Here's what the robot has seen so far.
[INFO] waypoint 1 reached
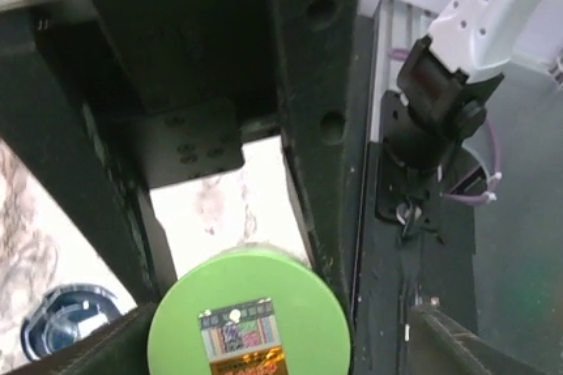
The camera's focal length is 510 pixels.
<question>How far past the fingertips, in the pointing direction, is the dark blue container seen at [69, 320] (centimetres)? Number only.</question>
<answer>12.4</answer>
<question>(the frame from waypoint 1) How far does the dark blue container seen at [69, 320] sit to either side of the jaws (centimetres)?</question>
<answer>left: 17.1</answer>
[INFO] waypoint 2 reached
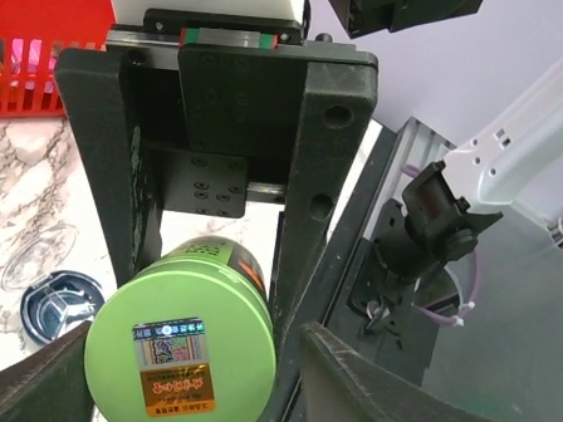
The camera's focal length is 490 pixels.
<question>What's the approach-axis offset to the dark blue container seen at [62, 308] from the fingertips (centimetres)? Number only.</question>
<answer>16.3</answer>
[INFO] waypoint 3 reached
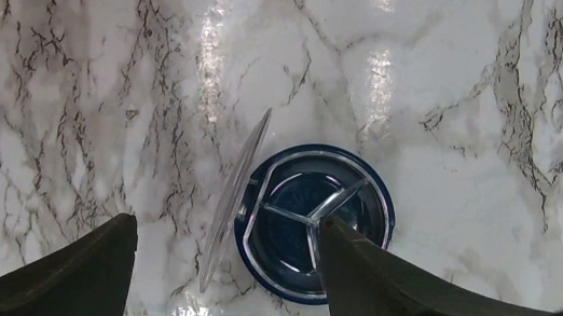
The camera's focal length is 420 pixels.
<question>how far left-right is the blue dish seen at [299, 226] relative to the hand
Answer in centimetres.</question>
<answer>right: 3.3</answer>
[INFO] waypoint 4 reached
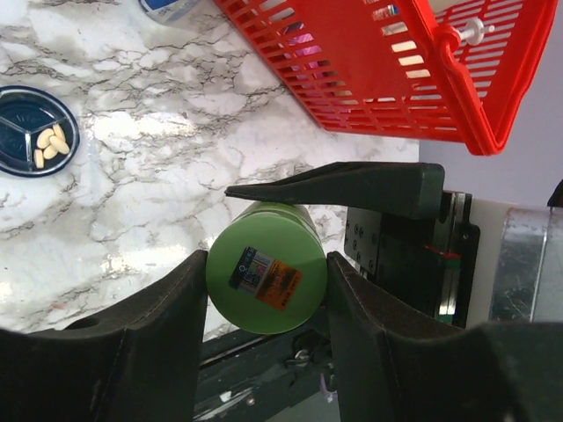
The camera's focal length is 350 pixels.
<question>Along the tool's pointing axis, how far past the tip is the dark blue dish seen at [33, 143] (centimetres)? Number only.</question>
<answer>15.2</answer>
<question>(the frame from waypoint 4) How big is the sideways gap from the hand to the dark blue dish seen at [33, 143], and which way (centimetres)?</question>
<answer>left: 20.7</answer>
